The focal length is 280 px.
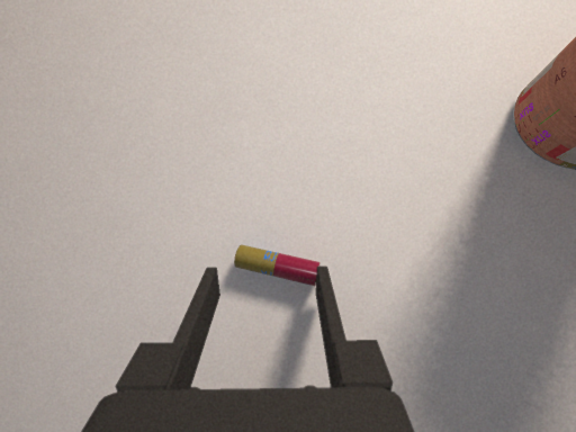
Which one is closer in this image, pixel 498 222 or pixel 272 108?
pixel 498 222

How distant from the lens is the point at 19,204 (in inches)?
8.44

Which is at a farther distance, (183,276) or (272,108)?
(272,108)

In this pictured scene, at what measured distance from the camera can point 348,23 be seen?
0.695ft

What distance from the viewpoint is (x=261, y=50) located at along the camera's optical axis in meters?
0.217

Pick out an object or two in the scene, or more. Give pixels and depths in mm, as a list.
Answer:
- battery (277, 264): 162 mm

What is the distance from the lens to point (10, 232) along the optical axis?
0.209 meters

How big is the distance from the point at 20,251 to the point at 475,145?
321mm

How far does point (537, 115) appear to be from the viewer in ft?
0.508

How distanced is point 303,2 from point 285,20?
21 millimetres

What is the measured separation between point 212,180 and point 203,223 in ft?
0.101

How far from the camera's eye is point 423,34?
201mm

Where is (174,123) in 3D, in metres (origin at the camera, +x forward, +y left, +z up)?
(0.212, 0.085, 0.070)

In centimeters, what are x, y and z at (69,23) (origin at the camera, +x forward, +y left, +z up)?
(25.3, 19.7, 17.4)

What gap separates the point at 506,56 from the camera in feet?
0.617

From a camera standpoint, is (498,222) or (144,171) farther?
(144,171)

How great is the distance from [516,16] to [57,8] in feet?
1.247

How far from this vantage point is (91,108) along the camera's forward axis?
0.227 meters
